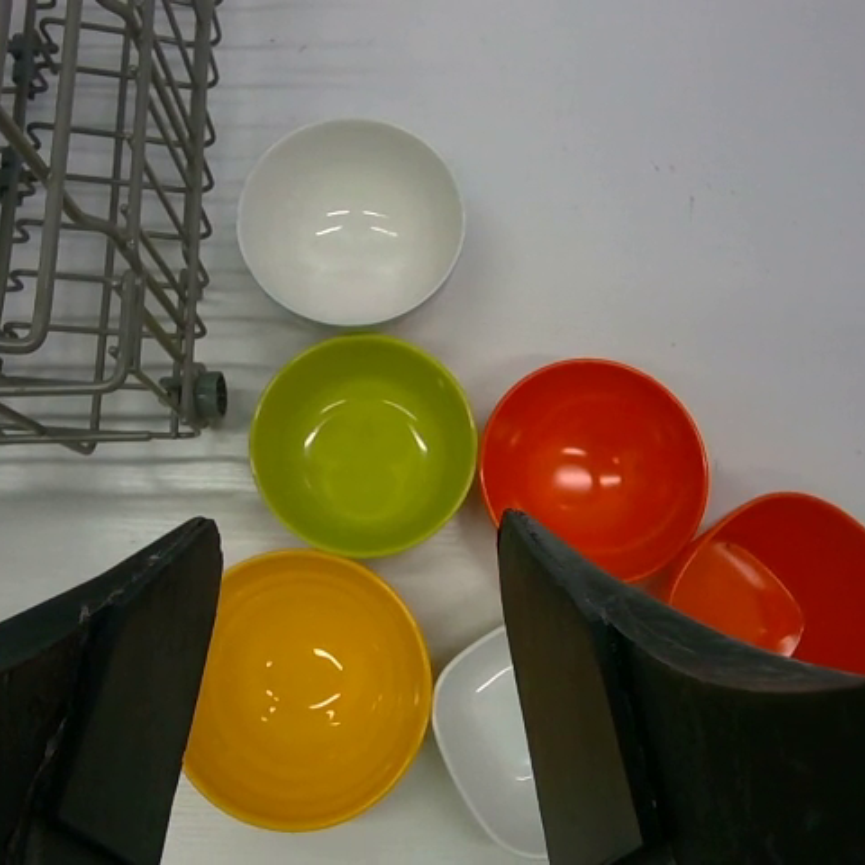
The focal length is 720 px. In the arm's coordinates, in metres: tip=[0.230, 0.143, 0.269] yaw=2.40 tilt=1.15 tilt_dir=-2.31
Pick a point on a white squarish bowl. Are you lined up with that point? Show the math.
White squarish bowl: at (492, 739)
Going straight down, the gripper lands at: (379, 590)
Gap right in the image ≈ 0.058 m
Gap up in the image ≈ -0.073 m
Image right, in the arm's axes = (cos(yaw), sin(yaw)) = (cos(2.40), sin(2.40)) = (-0.737, 0.675)
Image up, in the arm's axes = (-sin(yaw), cos(yaw)) = (-0.675, -0.737)
Move = gap right × image right + gap up × image up = 0.058 × (-0.737, 0.675) + (-0.073) × (-0.675, -0.737) = (0.007, 0.093) m
Target = tip + move = (0.230, 0.143) + (0.007, 0.093) = (0.237, 0.236) m
Length of the move = √(0.007² + 0.093²) = 0.093 m
Lined up (within 0.02 m)? 0.093 ≥ 0.02, so no
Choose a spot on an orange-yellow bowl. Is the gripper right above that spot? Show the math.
Orange-yellow bowl: at (312, 689)
Going straight down, the gripper lands at: (379, 590)
Gap right in the image ≈ -0.035 m
Gap up in the image ≈ -0.047 m
Image right, in the arm's axes = (cos(yaw), sin(yaw)) = (cos(2.40), sin(2.40)) = (-0.737, 0.675)
Image up, in the arm's axes = (-sin(yaw), cos(yaw)) = (-0.675, -0.737)
Move = gap right × image right + gap up × image up = -0.035 × (-0.737, 0.675) + (-0.047) × (-0.675, -0.737) = (0.058, 0.011) m
Target = tip + move = (0.230, 0.143) + (0.058, 0.011) = (0.288, 0.154) m
Length of the move = √(0.058² + 0.011²) = 0.059 m
Lined up (within 0.02 m)? 0.059 ≥ 0.02, so no
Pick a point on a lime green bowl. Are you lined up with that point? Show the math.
Lime green bowl: at (364, 442)
Going straight down, the gripper lands at: (379, 590)
Gap right in the image ≈ -0.007 m
Gap up in the image ≈ 0.083 m
Image right, in the arm's axes = (cos(yaw), sin(yaw)) = (cos(2.40), sin(2.40)) = (-0.737, 0.675)
Image up, in the arm's axes = (-sin(yaw), cos(yaw)) = (-0.675, -0.737)
Move = gap right × image right + gap up × image up = -0.007 × (-0.737, 0.675) + 0.083 × (-0.675, -0.737) = (-0.051, -0.066) m
Target = tip + move = (0.230, 0.143) + (-0.051, -0.066) = (0.179, 0.077) m
Length of the move = √((-0.051)² + (-0.066)²) = 0.083 m
Lined up (within 0.02 m)? 0.083 ≥ 0.02, so no
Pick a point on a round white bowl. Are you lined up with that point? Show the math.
Round white bowl: at (348, 220)
Going straight down, the gripper lands at: (379, 590)
Gap right in the image ≈ -0.015 m
Gap up in the image ≈ 0.210 m
Image right, in the arm's axes = (cos(yaw), sin(yaw)) = (cos(2.40), sin(2.40)) = (-0.737, 0.675)
Image up, in the arm's axes = (-sin(yaw), cos(yaw)) = (-0.675, -0.737)
Move = gap right × image right + gap up × image up = -0.015 × (-0.737, 0.675) + 0.210 × (-0.675, -0.737) = (-0.131, -0.165) m
Target = tip + move = (0.230, 0.143) + (-0.131, -0.165) = (0.099, -0.022) m
Length of the move = √((-0.131)² + (-0.165)²) = 0.211 m
Lined up (within 0.02 m)? 0.211 ≥ 0.02, so no
